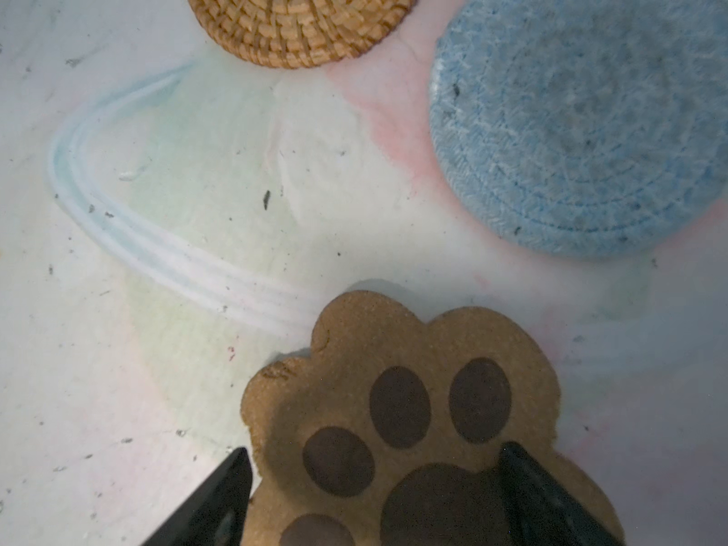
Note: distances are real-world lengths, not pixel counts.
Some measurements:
Distance between the spot at (645, 164) and the spot at (518, 28) please
I'd say 6 cm.
depth of the spot at (431, 370)
Around 10 cm.
At what distance from the camera does the spot at (13, 153) appear?
Roughly 14 cm from the viewpoint.
What's the z-distance of the spot at (363, 349) from the camera?
Approximately 10 cm.
